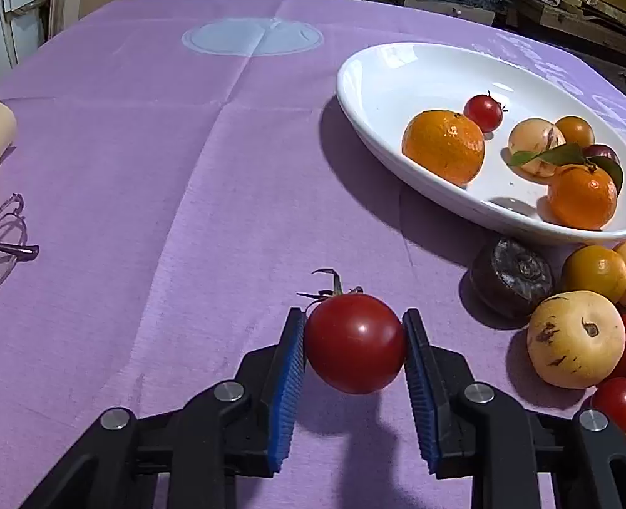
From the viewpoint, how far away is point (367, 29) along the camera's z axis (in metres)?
0.444

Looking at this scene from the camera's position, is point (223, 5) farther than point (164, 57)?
Yes

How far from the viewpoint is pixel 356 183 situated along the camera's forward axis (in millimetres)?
225

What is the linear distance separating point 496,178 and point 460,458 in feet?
0.687

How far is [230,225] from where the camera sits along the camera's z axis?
195mm

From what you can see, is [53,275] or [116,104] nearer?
[53,275]

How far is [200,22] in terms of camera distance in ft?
1.387

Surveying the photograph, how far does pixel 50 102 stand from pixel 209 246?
0.245 m

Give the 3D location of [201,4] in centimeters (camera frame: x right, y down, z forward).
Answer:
(-18.6, -38.0, 48.9)

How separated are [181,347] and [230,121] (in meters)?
0.172

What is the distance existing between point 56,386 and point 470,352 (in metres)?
0.179

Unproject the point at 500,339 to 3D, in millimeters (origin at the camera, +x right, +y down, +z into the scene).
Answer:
(86, 41, 161)

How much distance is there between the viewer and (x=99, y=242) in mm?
179

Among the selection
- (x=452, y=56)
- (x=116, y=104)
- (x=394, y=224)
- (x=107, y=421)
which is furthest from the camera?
(x=452, y=56)

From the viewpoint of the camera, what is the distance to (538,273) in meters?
0.162

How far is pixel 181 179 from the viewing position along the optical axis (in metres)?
0.214

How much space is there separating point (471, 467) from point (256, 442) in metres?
0.043

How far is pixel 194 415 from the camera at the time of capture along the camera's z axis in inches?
2.85

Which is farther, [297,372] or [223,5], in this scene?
[223,5]

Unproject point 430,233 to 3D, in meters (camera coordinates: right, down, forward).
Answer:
(0.063, -0.011, 0.202)

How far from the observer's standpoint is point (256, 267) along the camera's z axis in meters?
0.179

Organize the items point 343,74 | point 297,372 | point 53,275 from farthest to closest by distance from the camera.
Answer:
point 343,74 → point 53,275 → point 297,372

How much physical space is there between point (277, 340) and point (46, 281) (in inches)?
4.75
